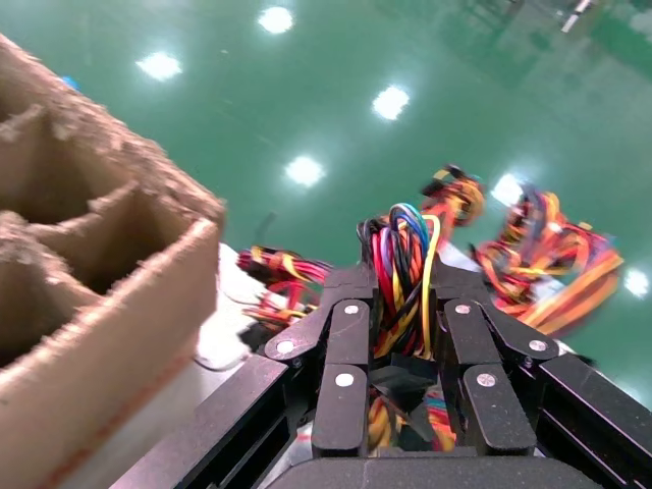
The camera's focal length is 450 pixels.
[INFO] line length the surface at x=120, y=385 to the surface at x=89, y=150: 19.4 cm
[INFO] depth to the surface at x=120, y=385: 37.9 cm
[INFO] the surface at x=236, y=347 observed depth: 56.1 cm
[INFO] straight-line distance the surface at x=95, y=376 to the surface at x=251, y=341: 25.3 cm
